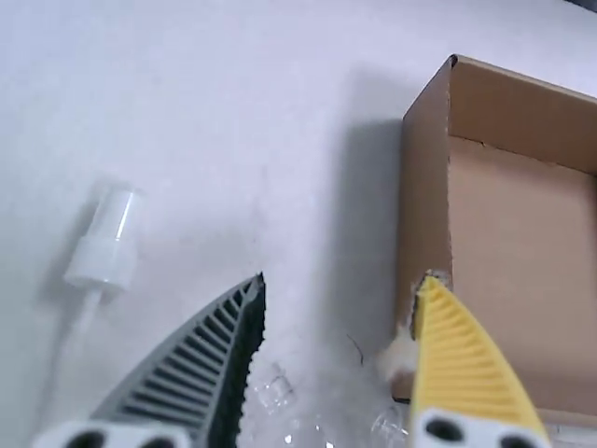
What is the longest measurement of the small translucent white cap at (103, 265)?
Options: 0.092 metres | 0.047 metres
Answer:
0.047 metres
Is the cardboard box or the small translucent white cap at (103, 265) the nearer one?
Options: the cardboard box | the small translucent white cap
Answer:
the small translucent white cap
